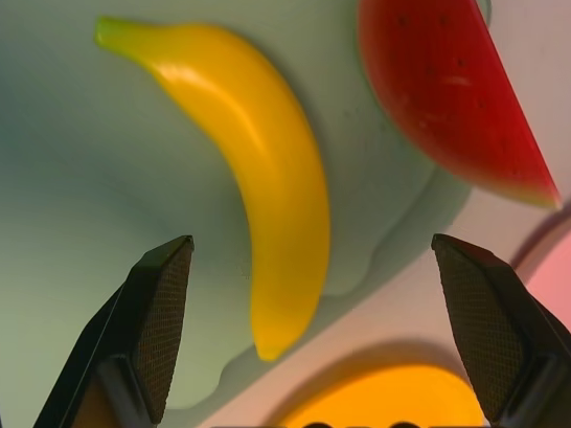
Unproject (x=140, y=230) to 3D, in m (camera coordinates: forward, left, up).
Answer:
(0.175, 0.062, -0.007)

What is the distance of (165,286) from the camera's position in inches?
3.97

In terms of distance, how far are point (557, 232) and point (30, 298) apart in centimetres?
29.8

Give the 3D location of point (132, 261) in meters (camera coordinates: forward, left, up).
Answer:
(0.177, 0.066, -0.020)

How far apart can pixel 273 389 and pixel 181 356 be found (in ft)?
0.19

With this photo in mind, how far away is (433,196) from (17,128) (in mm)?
192

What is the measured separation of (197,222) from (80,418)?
12.0 centimetres

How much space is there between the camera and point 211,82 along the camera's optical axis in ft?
0.52

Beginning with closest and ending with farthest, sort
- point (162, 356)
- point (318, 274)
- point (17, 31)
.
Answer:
point (162, 356) < point (17, 31) < point (318, 274)

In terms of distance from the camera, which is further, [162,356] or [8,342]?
[8,342]

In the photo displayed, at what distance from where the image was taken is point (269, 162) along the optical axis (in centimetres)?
17.4

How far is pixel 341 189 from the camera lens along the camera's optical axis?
0.20 meters

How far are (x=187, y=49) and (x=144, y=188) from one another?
5.8 cm

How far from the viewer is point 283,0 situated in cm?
16.5

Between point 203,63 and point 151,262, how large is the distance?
3.38 inches

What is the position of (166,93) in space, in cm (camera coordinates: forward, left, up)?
(16.3, 4.7, 4.7)

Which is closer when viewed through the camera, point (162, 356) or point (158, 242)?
point (162, 356)

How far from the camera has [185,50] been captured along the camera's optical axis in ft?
0.50

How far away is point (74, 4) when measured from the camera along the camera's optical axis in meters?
0.14

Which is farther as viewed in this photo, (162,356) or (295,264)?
(295,264)

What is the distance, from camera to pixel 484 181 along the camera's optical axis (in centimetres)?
18.5

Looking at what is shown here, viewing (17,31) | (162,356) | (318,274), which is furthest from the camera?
(318,274)

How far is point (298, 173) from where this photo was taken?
0.18m
